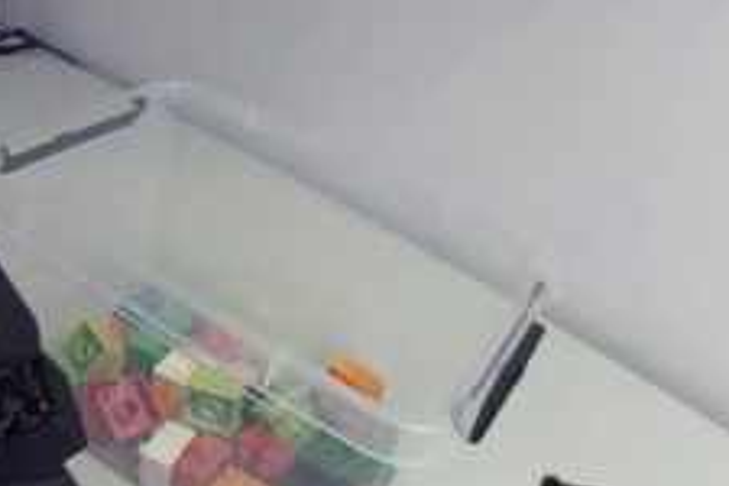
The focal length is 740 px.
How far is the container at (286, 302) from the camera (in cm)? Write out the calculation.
Real span: about 22.9 cm
Opposite edges: (103, 460), (332, 150)
Span in pixels = sqrt((332 - 103)^2 + (460 - 150)^2) = 385 px
Depth = focal length * real span / span in pixels = 740 * 22.9 / 385 = 44.0 cm
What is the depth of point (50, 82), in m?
0.865
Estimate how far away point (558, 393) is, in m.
0.578
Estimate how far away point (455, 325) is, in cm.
43.3
